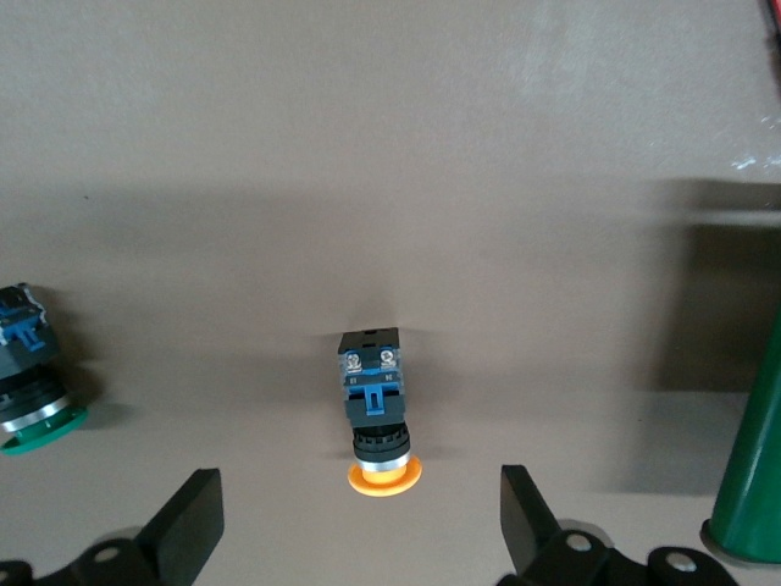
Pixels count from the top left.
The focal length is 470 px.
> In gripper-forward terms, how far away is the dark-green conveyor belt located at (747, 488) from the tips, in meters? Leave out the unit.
0.045
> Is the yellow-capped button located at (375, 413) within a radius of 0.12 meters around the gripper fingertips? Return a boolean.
true
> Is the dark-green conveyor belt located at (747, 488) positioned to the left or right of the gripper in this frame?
right
